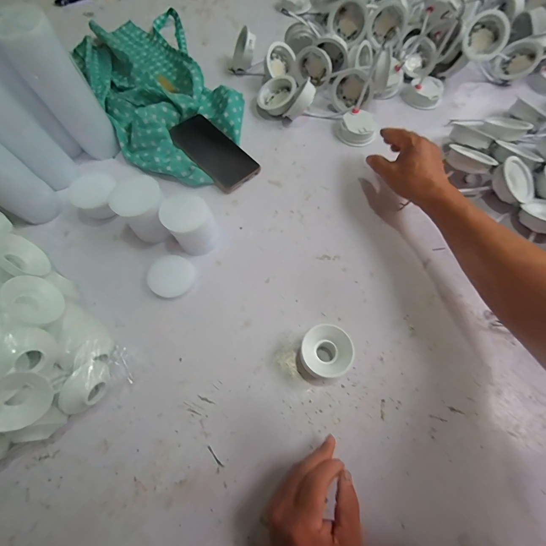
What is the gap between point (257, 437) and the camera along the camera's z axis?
33.7 centimetres

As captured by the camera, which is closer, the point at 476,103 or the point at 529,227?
the point at 529,227

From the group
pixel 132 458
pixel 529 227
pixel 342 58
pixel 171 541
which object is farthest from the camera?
pixel 342 58

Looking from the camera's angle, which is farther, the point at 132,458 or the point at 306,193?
the point at 306,193

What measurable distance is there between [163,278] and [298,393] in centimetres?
23.0

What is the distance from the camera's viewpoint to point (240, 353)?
14.72 inches

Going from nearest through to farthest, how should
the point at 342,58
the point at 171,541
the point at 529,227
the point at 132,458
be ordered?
the point at 171,541 < the point at 132,458 < the point at 529,227 < the point at 342,58

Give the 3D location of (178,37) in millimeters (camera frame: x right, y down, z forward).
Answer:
(-199, -495, 626)

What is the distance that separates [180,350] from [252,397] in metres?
0.108

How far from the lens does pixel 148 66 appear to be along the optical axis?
0.590 meters

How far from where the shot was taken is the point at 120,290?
409 mm

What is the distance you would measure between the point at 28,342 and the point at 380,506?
0.393 meters

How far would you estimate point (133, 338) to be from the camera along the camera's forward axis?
38.1cm

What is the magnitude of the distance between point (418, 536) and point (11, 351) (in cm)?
44.2

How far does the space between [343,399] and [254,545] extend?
16.9cm

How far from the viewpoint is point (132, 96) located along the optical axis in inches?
19.60

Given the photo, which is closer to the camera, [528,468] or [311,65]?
[528,468]

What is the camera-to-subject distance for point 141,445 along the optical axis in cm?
33.2

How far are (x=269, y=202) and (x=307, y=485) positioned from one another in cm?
36.3

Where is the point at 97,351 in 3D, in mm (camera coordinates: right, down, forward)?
(-197, 88, 334)

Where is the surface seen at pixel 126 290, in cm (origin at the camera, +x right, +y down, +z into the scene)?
(-20.2, 2.5, 41.0)

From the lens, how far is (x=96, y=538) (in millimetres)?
296

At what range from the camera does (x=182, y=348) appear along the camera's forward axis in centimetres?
37.6
